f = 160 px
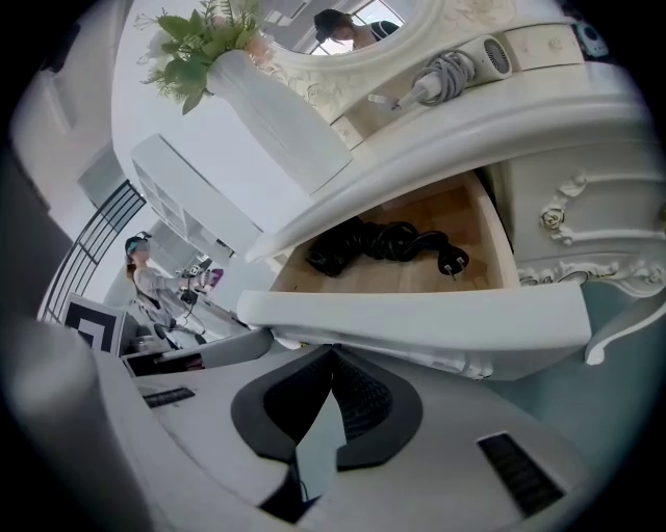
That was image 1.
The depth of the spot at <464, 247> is 0.15 meters.
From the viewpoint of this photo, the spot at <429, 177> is 0.09 meters away.
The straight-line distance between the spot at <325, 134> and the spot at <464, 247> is 0.21 meters.
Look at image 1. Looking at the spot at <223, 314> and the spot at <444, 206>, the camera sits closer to the spot at <444, 206>.
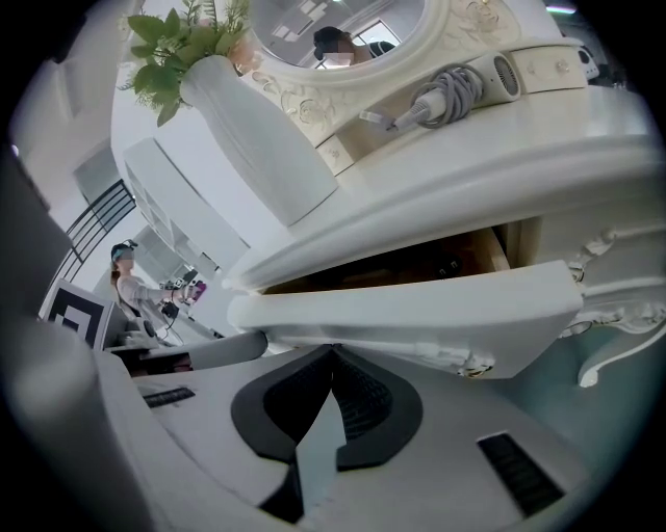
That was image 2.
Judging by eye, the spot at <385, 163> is 0.14 meters from the camera.
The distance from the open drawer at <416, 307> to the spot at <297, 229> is 0.12 meters.
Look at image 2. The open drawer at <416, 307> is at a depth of 0.08 meters.
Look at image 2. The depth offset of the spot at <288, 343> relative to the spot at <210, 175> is -0.51 meters.
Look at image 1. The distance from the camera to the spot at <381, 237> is 0.19 meters.
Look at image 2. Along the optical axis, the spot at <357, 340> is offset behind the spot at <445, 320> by 0.03 meters.
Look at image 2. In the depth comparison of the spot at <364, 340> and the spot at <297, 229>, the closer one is the spot at <364, 340>.
